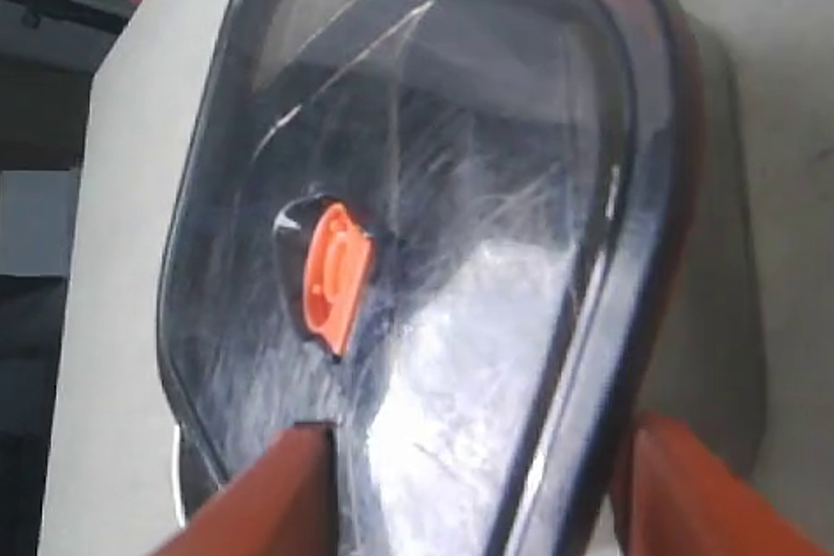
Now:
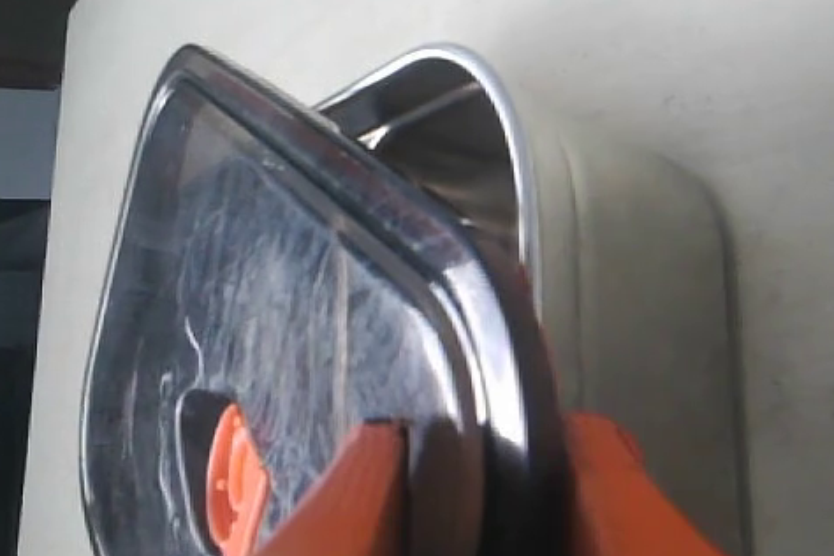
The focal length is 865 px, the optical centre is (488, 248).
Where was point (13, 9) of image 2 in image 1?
[30, 100]
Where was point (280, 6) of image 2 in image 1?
hidden
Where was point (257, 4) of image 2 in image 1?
hidden
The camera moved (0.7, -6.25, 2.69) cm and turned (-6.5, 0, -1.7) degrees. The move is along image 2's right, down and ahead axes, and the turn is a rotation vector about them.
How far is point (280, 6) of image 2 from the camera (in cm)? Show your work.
Match in image 1: hidden, so can't triangulate
Depth ~ 40.0 cm
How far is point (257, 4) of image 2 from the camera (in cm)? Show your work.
Match in image 1: hidden, so can't triangulate
Depth ~ 42.7 cm
